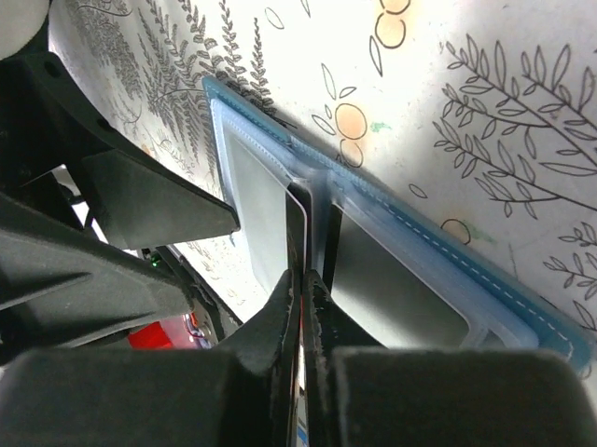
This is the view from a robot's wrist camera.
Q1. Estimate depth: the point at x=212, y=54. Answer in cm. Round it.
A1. 17 centimetres

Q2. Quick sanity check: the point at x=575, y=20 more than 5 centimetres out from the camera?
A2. Yes

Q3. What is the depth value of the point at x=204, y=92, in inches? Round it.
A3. 7 inches

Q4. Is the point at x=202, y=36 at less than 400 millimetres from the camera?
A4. Yes

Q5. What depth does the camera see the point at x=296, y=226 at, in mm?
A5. 138 millimetres

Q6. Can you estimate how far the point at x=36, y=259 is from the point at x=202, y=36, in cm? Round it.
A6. 11 centimetres

